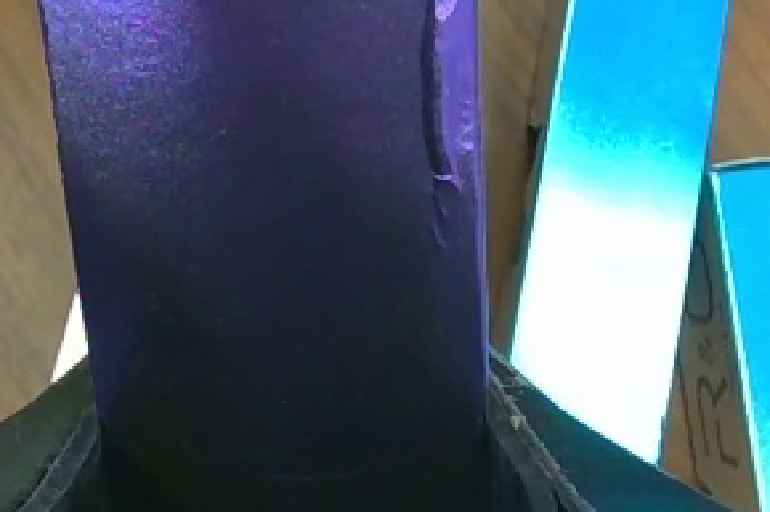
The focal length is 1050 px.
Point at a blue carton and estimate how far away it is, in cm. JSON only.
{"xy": [625, 139], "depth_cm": 25.7}
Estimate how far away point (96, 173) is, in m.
0.101
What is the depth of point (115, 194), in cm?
10.1
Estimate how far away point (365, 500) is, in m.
0.108
